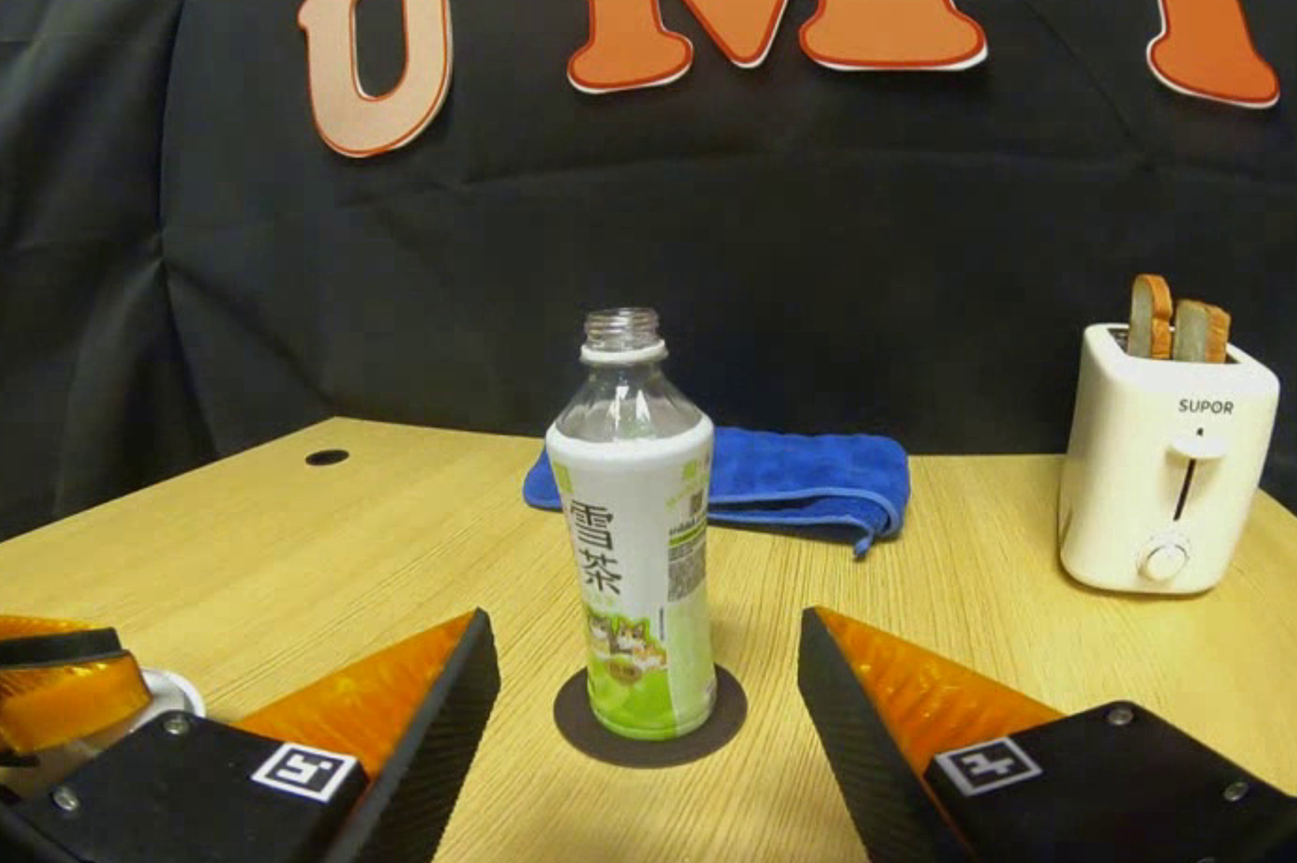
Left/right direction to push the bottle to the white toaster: right.
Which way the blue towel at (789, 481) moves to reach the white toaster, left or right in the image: right.
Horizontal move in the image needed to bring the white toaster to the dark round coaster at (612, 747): left.
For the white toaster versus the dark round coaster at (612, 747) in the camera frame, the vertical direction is up.
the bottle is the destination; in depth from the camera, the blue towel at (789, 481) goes closer
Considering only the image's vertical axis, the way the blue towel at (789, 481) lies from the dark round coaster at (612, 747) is up.
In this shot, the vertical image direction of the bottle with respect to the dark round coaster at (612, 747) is up.
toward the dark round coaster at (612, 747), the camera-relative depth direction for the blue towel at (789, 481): closer
